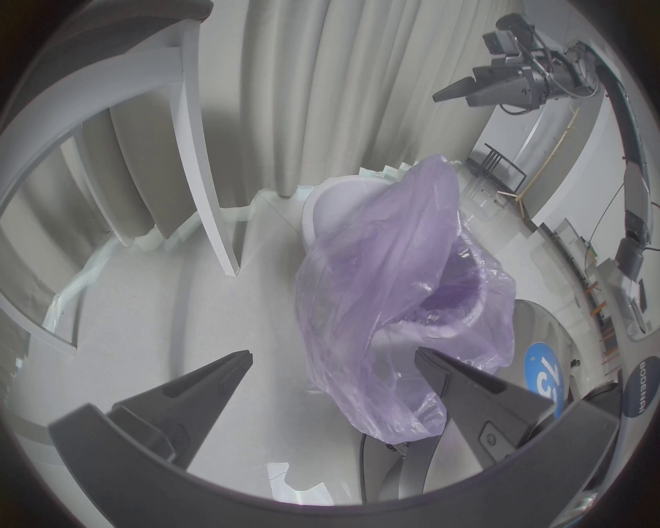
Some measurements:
[request] Range to pixel column 252, row 279? Answer in a sentence.
[reply] Pixel column 252, row 279 is at a depth of 0.367 meters.
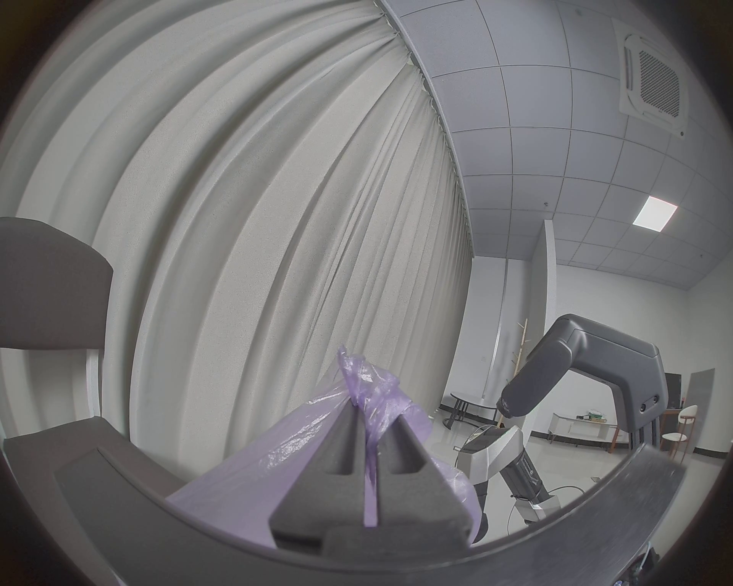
[request] Range to pixel column 435, row 216? Answer in a sentence.
[reply] Pixel column 435, row 216 is at a depth of 1.423 meters.
